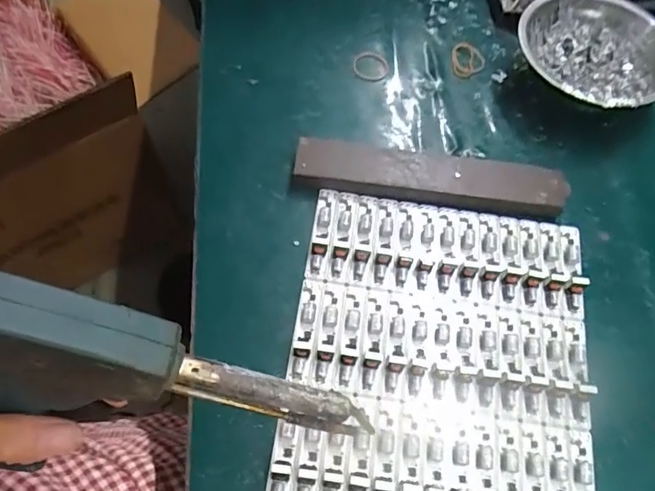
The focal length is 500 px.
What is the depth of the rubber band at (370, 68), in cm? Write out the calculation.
Edge pixels: (352, 68), (389, 68)
True size ≈ 3.2 cm
Apparent size = 389 - 352 = 37 px
Distance from the camera = focal length × true size / apparent size = 500 × 3.2 / 37 = 43.2 cm
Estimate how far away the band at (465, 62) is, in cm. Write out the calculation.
Edge pixels: (464, 41), (464, 79)
True size ≈ 3.3 cm
Apparent size = 79 - 41 = 38 px
Distance from the camera = focal length × true size / apparent size = 500 × 3.3 / 38 = 43.4 cm
